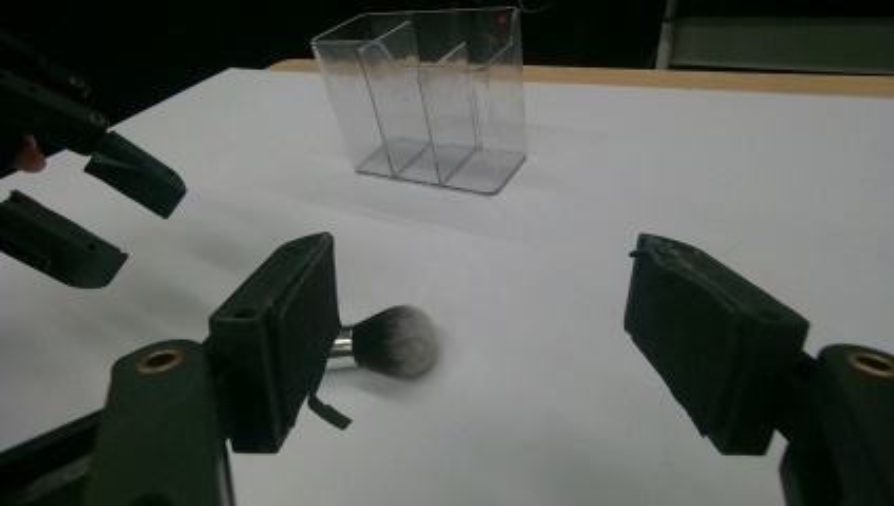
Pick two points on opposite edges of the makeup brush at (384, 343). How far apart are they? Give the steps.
True size: about 2.7 cm
Edge pixels: (381, 371), (390, 308)
Size in pixels = sqrt((390 - 381)^2 + (371 - 308)^2) = 64 px
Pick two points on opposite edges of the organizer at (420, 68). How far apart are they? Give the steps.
True size: about 13.1 cm
Edge pixels: (335, 108), (522, 98)
Size in pixels = sqrt((522 - 335)^2 + (108 - 98)^2) = 187 px
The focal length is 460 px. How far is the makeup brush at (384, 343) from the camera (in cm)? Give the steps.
Depth = focal length * true size / size in pixels = 460 * 2.7 / 64 = 19.4 cm
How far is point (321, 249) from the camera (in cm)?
9.0
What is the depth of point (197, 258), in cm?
30.9
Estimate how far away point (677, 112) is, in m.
0.352
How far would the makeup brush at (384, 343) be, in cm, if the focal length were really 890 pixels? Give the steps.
Depth = focal length * true size / size in pixels = 890 * 2.7 / 64 = 37.5 cm
